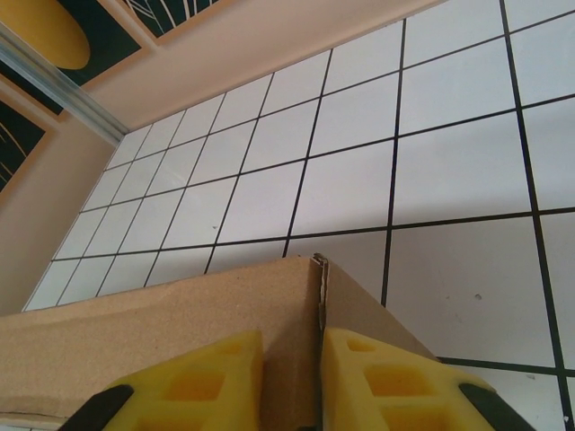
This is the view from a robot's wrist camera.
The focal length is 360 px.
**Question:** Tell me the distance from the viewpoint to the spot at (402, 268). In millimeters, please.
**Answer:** 266

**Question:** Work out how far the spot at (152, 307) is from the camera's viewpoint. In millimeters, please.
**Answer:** 136

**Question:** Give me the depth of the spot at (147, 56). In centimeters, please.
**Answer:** 62.2

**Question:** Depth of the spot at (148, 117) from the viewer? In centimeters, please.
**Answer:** 76.1

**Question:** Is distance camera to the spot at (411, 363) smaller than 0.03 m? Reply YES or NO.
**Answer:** NO

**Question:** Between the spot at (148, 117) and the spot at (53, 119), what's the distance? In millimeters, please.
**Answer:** 184

